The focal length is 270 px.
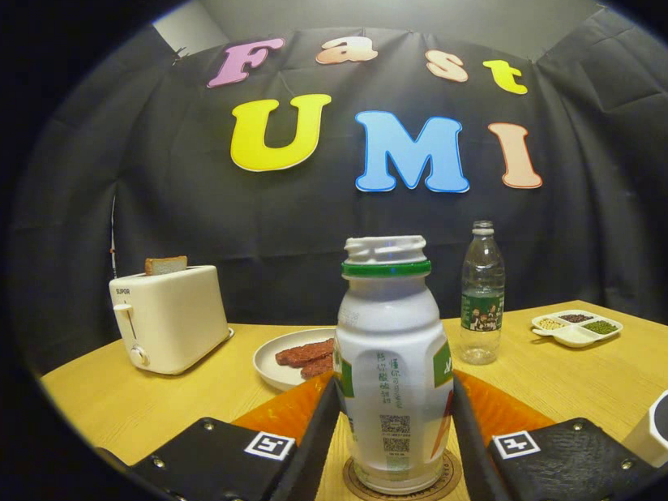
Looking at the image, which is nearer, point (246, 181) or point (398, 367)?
point (398, 367)

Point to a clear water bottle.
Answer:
(483, 297)

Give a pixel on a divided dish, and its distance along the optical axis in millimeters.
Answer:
(575, 328), 283 millimeters

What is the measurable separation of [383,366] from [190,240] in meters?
0.705

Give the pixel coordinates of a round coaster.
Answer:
(403,499)

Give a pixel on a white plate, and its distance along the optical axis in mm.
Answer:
[267,357], 312 mm

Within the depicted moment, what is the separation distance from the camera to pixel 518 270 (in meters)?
0.646

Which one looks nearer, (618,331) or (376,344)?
(376,344)

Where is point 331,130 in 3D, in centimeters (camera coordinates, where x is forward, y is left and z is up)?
(67.9, 2.7, 38.2)

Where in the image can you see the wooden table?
(140, 397)

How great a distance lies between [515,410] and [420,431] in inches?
1.70

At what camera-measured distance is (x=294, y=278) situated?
65.4 centimetres

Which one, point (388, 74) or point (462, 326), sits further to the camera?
point (388, 74)

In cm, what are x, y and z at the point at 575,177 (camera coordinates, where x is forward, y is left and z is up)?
(59.1, -78.7, 32.1)

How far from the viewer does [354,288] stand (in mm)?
102

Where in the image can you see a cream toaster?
(169, 316)

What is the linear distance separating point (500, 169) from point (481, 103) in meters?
0.303

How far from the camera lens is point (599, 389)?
0.130m

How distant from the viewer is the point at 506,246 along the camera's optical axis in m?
0.653

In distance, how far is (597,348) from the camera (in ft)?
0.703

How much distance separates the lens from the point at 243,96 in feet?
2.258

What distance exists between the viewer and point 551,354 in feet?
0.808

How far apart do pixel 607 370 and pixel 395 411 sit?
1.033 ft
